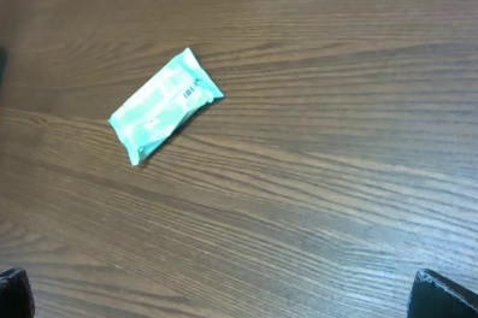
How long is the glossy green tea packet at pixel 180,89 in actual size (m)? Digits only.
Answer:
0.126
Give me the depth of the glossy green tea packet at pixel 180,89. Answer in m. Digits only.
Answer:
0.447
